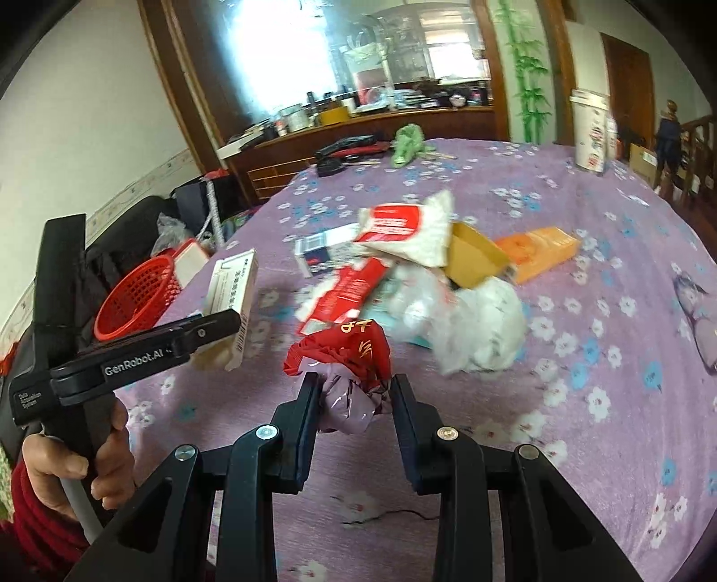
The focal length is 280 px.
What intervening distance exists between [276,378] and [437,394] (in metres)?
0.133

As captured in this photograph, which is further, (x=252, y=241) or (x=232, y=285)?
(x=252, y=241)

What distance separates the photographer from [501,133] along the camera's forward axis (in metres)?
0.649

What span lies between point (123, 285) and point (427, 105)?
3.113 feet

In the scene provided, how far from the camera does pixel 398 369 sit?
203mm

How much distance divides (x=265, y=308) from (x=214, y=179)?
3.671 feet

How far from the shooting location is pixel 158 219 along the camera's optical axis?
0.991m

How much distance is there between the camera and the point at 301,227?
416mm

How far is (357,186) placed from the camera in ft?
1.597

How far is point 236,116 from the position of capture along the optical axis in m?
1.069

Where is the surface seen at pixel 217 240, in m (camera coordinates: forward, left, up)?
(0.979, 0.548, 0.275)

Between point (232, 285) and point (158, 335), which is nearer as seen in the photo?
point (158, 335)

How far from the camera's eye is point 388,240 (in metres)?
0.218

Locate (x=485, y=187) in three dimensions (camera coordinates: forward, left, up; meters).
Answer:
(0.380, -0.215, 0.198)

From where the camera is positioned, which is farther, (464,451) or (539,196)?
(539,196)

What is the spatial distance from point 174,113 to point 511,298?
172.5 cm

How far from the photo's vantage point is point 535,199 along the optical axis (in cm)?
32.7
